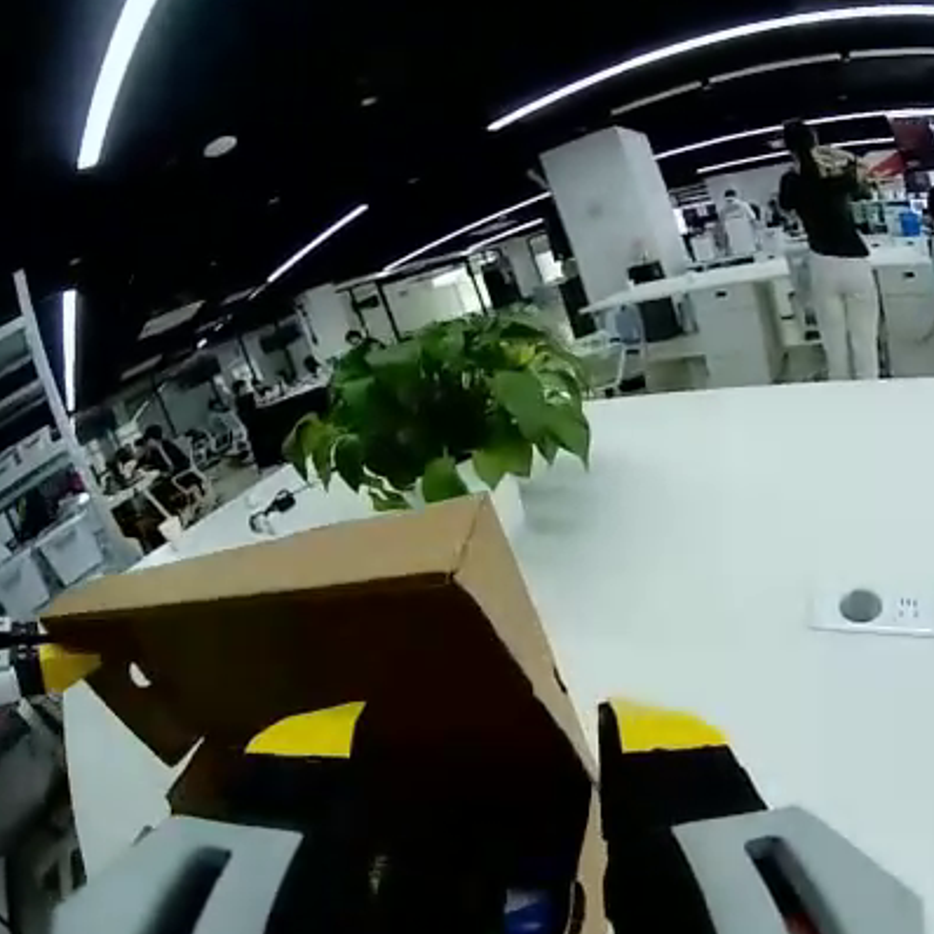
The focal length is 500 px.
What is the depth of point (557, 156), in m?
4.512
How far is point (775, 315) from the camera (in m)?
2.659
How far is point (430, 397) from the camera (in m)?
0.502
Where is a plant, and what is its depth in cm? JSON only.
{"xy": [484, 388], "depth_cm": 52.1}
